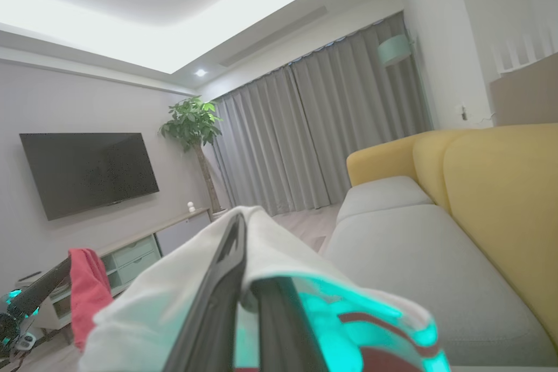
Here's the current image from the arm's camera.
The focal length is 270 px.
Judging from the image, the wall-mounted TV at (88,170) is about 1.19 metres long.
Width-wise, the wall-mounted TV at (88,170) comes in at 0.74 metres.
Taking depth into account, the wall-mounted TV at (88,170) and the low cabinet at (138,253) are 0.93 metres apart.
